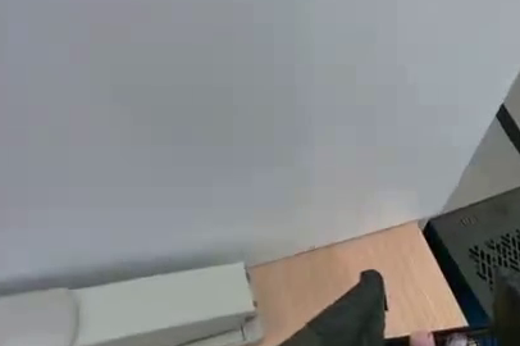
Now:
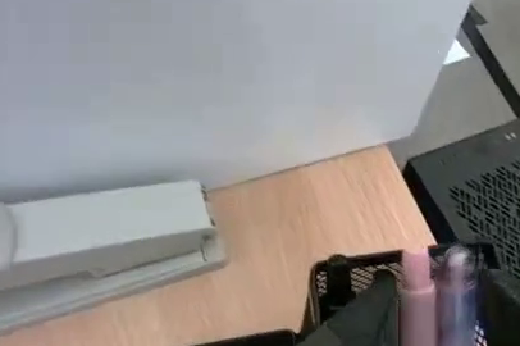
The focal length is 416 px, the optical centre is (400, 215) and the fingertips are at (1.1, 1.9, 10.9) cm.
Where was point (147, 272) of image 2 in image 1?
out of view
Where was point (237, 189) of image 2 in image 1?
[276, 266]
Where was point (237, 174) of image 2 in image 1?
[277, 253]
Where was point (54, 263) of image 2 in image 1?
out of view
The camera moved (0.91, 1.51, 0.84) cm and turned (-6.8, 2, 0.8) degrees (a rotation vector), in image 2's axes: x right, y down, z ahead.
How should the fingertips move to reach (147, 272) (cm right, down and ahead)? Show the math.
Same point in image 1: out of view, so can't triangulate
Depth by eye ≈ 17.6 cm
Right of the camera = (x − centre x) × depth / focal length = (147 − 400) × 17.6 / 416 = -10.7 cm
Down from the camera = (y − centre y) × depth / focal length = (272 − 215) × 17.6 / 416 = 2.4 cm
From the fingertips = (right, down, depth) − fingertips = (-10.7, 2.4, 17.6) − (1.1, 1.9, 10.9) = (-11.8, 0.5, 6.7) cm
Is that point where the fingertips would close? no
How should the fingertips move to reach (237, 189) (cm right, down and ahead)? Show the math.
Same point in image 1: (276, 266)
Lens distortion: small
With the camera's turn undone = (276, 266) rotated by (6.8, -2, -0.8) degrees = (261, 218)
Parallax in y = 218 − 189 = 29 px
Pixels from centre = 218 − 215 = 3 px
Depth = (focal length × move down − pixels from centre × move ahead) / parallax = (416 × 1.51 − 3 × 0.84) / 29 = (628.16 − 2.52) / 29 = 625.64 / 29 = 21.6 cm
Right of the camera = (x − centre x) × depth / focal length = (237 − 400) × 21.6 / 416 = -8.5 cm
Down from the camera = (y − centre y) × depth / focal length = (189 − 215) × 21.6 / 416 = -1.4 cm
From the fingertips = (right, down, depth) − fingertips = (-8.5, -1.4, 21.6) − (1.1, 1.9, 10.9) = (-9.6, -3.3, 10.7) cm
Is that point where the fingertips would close? no
